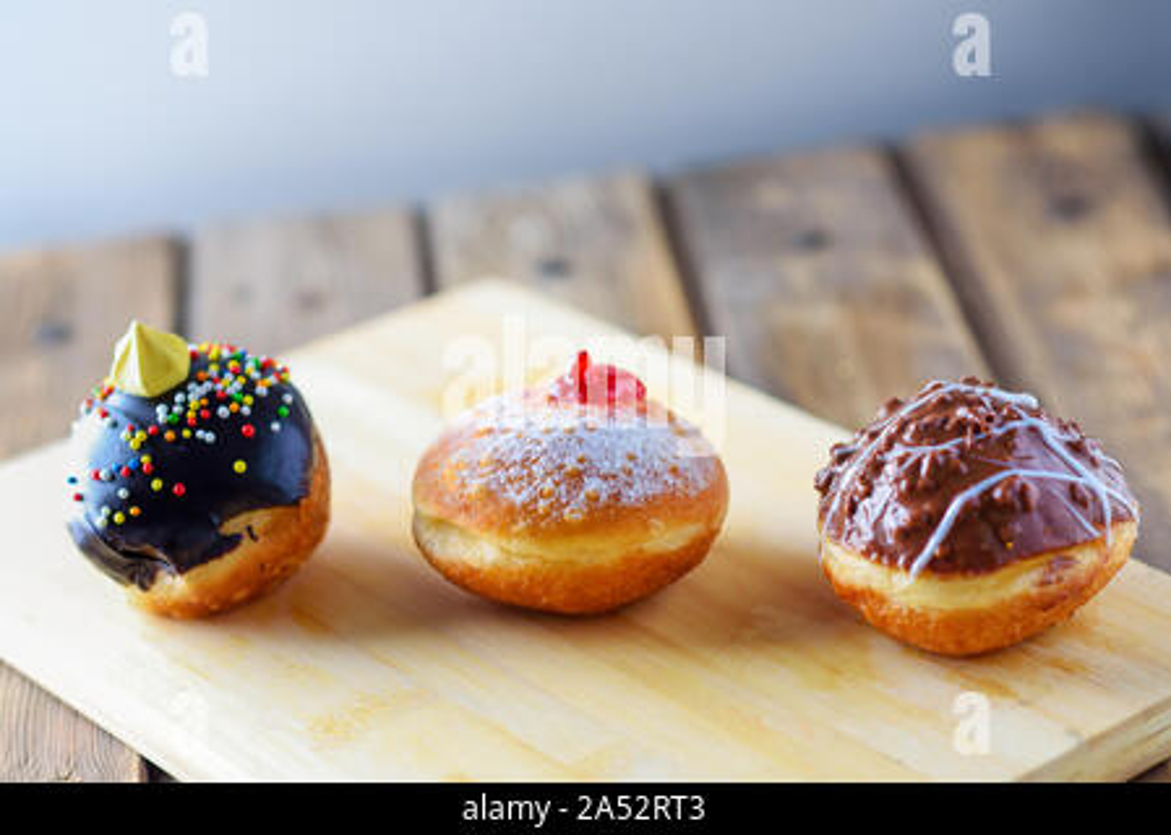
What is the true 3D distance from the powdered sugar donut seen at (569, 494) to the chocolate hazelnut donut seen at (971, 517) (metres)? 0.102 metres
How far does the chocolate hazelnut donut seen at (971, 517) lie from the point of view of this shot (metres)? 0.639 metres
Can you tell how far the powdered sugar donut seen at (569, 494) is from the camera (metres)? 0.665 metres
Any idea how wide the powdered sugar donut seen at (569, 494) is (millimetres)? 81 millimetres
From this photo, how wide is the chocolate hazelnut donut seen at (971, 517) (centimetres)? 7.9 centimetres
